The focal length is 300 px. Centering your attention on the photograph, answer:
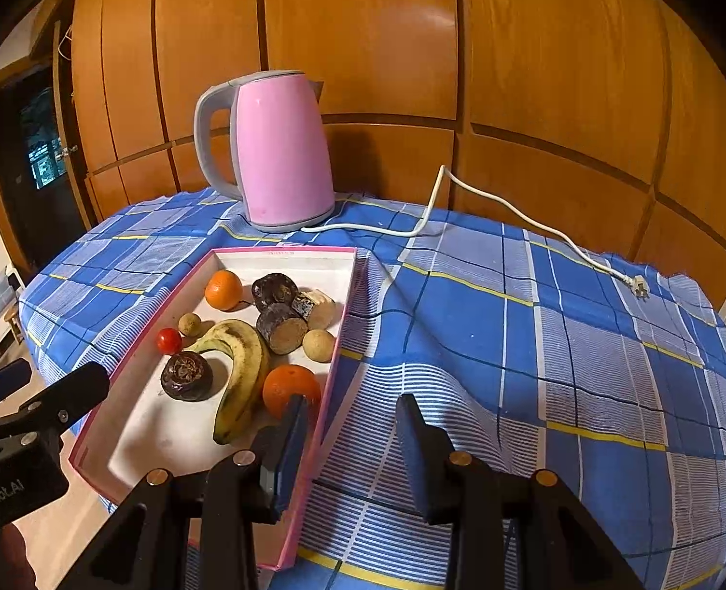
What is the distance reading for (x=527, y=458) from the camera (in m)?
0.166

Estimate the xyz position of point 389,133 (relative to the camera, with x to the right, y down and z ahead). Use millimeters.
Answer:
(50, -290, 475)

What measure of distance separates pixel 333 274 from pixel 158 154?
31.12 inches

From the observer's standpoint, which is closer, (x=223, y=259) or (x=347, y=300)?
(x=347, y=300)

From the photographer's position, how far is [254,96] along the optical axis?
1.021ft

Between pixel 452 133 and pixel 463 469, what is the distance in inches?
19.94

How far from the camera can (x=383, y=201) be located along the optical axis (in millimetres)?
505

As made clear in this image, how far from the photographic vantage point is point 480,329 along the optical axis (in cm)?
27.4

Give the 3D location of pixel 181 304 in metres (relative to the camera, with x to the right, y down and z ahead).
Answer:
(-0.195, 0.007, 0.279)

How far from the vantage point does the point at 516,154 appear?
414mm

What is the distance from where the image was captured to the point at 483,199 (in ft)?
1.582

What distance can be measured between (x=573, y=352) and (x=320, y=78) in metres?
0.578

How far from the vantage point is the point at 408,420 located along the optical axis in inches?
3.93

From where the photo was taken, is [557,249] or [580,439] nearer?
[580,439]

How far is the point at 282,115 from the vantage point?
333 millimetres

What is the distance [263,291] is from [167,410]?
13.4 centimetres

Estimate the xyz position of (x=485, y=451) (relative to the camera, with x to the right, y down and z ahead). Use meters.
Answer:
(0.075, 0.092, 0.151)

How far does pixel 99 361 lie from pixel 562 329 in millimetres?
516

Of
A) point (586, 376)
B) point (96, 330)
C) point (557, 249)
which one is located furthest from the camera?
point (557, 249)

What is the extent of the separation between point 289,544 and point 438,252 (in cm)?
35.0

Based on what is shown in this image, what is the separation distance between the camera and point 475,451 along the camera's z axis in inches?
5.94

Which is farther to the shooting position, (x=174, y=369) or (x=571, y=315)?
(x=571, y=315)

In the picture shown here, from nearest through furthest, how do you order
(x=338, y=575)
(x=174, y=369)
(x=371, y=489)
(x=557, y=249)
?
(x=338, y=575), (x=371, y=489), (x=174, y=369), (x=557, y=249)
